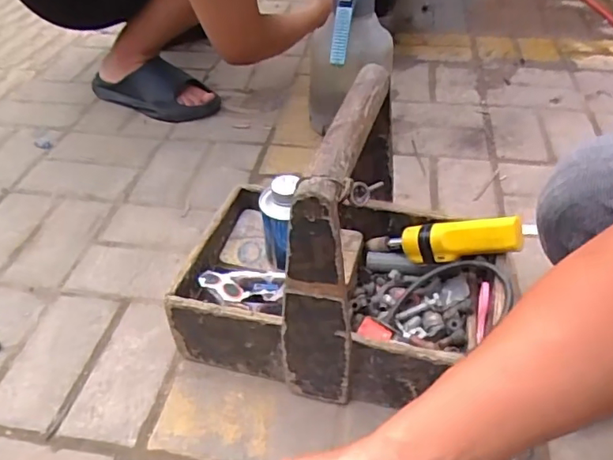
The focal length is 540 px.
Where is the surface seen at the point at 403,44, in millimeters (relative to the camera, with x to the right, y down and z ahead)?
(227, -434, 1254)

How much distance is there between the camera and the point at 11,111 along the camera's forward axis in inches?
42.00

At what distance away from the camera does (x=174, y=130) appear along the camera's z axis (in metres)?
1.01

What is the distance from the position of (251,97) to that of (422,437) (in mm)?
874

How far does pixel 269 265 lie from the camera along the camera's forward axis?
666 mm

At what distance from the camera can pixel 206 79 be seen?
119.8 centimetres

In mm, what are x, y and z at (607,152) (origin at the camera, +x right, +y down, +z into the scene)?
(234, -60, 416)

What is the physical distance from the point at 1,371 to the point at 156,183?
379mm

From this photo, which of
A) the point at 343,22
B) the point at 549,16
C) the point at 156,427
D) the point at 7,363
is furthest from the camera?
the point at 549,16

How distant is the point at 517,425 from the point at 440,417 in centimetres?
4.5

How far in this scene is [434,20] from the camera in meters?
1.38

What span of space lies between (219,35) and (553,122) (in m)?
0.64

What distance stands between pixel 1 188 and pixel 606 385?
90.3cm

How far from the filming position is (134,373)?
61.6cm

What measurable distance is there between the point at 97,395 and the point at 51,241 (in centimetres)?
29.9

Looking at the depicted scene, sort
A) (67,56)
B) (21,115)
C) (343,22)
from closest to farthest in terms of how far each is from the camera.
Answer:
(343,22)
(21,115)
(67,56)

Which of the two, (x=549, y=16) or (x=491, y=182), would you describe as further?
(x=549, y=16)

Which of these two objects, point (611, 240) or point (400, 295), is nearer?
point (611, 240)

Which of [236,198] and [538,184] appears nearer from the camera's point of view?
[236,198]

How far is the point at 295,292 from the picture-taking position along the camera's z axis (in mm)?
487

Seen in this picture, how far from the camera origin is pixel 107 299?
0.70m

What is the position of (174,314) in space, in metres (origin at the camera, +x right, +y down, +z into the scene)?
(-0.142, 0.091, 0.575)

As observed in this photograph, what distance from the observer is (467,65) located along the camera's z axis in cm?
119.6
